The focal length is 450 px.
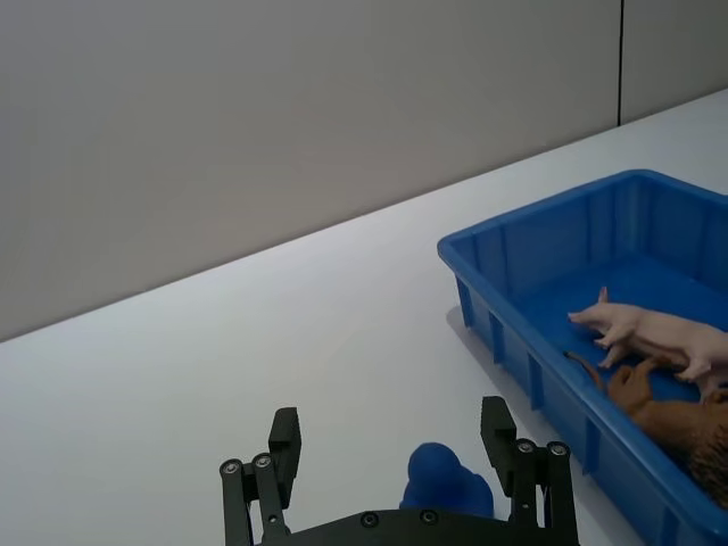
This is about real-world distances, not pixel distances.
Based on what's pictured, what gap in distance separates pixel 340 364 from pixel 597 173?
1.229 ft

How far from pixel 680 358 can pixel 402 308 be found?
0.20 m

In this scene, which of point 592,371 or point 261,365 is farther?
point 261,365

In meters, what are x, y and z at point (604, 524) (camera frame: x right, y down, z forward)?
(0.112, 0.122, 0.209)

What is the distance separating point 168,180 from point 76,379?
22.1cm

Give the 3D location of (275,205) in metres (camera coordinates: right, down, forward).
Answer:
(-0.108, -0.073, 0.538)

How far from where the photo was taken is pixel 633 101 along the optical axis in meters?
0.61

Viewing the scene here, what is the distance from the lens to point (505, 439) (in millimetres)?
158

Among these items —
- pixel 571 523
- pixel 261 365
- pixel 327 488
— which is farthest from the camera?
pixel 261 365

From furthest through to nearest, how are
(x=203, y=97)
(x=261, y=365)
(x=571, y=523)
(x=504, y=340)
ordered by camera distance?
(x=203, y=97)
(x=261, y=365)
(x=504, y=340)
(x=571, y=523)

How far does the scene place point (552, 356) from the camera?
20.5cm

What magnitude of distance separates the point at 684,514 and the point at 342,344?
24.4cm

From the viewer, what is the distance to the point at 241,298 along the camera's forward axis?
0.45 m

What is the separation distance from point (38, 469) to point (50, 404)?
7.5 cm

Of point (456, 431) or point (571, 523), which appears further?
point (456, 431)

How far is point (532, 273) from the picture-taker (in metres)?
0.34

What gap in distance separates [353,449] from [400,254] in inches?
8.87

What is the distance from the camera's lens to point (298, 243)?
0.53m

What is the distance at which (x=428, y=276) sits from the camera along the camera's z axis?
1.336 feet

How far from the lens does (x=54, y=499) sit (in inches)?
11.09

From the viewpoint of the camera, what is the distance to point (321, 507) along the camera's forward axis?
24.2 centimetres

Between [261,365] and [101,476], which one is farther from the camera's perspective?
[261,365]

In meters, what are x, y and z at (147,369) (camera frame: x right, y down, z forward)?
(-0.186, 0.088, 0.380)
